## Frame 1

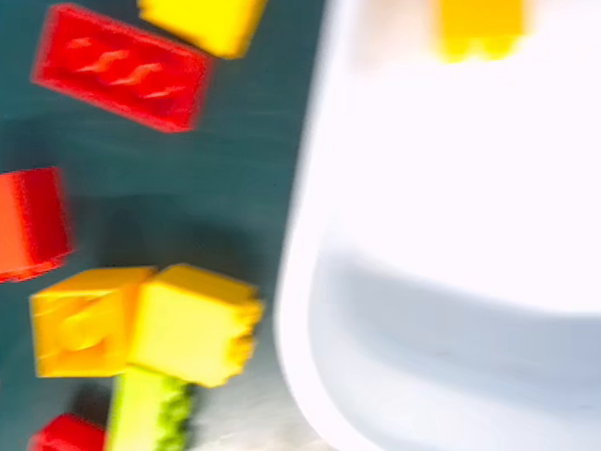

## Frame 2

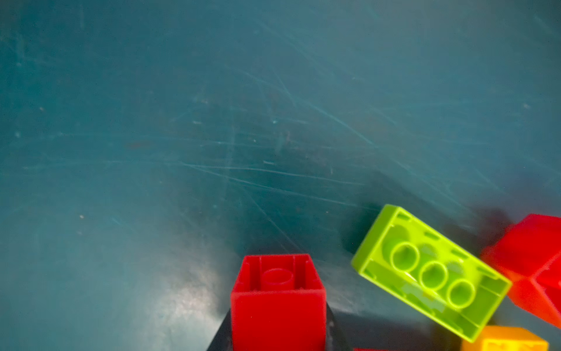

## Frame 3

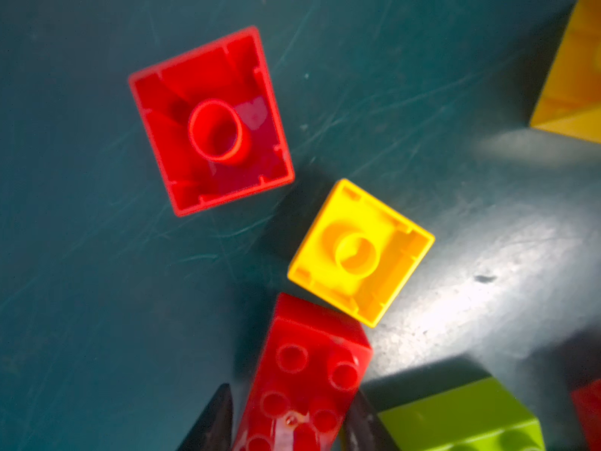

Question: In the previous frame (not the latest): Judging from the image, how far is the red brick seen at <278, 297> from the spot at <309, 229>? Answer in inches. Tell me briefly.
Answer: ~1.5 inches

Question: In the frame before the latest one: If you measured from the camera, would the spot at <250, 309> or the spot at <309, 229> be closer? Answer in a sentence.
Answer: The spot at <250, 309> is closer to the camera.

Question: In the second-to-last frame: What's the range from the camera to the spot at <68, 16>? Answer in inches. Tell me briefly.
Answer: Approximately 3.3 inches.

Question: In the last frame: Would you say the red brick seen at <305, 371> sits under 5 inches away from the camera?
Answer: yes

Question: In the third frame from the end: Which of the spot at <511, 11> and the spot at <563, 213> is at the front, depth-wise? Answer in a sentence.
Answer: That would be the spot at <511, 11>.

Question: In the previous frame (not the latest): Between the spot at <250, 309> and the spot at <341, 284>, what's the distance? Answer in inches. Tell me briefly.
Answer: ~2.1 inches

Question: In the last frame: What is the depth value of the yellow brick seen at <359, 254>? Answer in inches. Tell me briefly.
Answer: Depth: 3.3 inches.

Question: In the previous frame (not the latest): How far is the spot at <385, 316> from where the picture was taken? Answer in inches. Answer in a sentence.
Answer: The depth is 4.0 inches.

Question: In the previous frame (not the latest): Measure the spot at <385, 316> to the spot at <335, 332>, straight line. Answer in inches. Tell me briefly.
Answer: Around 2.0 inches, point to point.

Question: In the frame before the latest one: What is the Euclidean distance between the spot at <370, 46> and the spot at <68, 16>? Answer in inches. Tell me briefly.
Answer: About 5.2 inches.

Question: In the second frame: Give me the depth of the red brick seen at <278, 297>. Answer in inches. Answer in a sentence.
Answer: It's 2.6 inches away.

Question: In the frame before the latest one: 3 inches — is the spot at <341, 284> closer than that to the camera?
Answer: no

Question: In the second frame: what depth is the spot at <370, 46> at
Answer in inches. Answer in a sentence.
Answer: That's 3.6 inches.

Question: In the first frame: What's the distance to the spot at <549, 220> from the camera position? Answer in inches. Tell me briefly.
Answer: Close to 9.1 inches.

